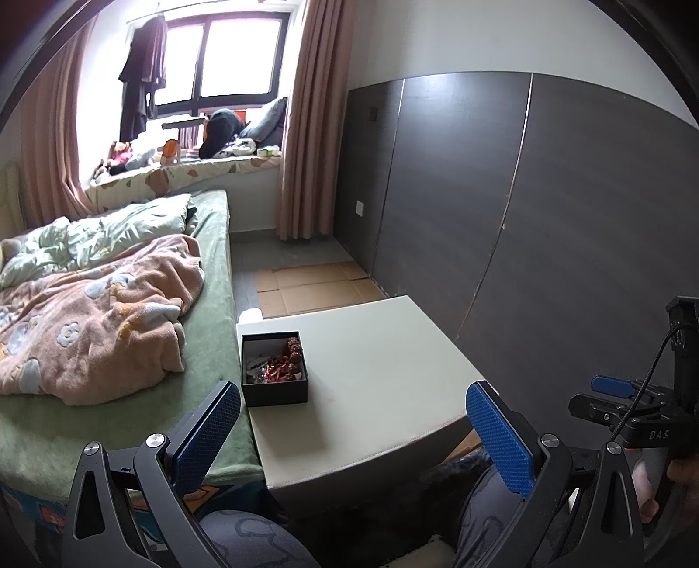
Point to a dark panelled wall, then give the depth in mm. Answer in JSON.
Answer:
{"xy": [546, 219], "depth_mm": 593}

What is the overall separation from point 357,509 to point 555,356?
72.0 cm

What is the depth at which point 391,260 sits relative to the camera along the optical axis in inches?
55.32

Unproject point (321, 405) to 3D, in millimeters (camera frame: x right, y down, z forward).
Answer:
(-50, 167, 419)

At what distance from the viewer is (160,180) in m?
1.333

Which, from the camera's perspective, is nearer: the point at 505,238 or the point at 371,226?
the point at 505,238

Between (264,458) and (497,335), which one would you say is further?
(497,335)

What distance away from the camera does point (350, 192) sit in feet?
5.678

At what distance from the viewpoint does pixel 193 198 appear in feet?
4.409

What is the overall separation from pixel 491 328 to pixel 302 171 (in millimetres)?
1501

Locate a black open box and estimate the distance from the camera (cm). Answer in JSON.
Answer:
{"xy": [274, 369], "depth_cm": 42.5}

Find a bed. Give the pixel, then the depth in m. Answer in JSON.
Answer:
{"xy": [205, 350], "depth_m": 0.474}

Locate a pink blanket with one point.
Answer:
(96, 315)

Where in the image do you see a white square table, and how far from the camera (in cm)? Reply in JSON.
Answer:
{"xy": [371, 376], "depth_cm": 48.5}

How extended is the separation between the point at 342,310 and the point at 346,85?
1.700m

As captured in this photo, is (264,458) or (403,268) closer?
(264,458)

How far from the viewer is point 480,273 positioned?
87.1 centimetres

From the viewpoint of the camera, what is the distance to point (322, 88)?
1.318 m

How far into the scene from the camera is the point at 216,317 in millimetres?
561

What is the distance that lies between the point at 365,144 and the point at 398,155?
1.212ft

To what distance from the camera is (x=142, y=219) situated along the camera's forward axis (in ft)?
2.510

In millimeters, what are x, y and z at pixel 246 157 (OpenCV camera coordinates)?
(-726, -1008, 1561)
